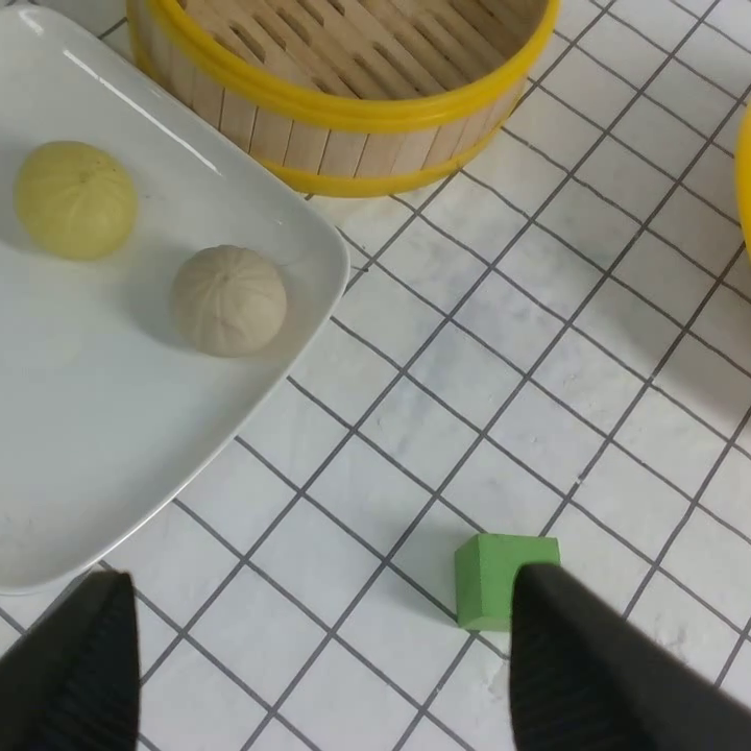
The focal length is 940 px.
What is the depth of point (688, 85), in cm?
55.5
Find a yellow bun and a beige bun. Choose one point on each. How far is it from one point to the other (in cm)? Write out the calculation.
Yellow bun: pixel (74, 199), depth ≈ 41.5 cm
Beige bun: pixel (228, 300), depth ≈ 40.6 cm
Offset in the image plane ≈ 8.2 cm
Depth offset = 41.5 − 40.6 = 0.9 cm
Total distance = √(offset in the image plane² + depth offset²) = √(8.2² + 0.9²) = 8.2 cm
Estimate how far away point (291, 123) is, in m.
0.442
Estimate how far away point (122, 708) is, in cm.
10.8
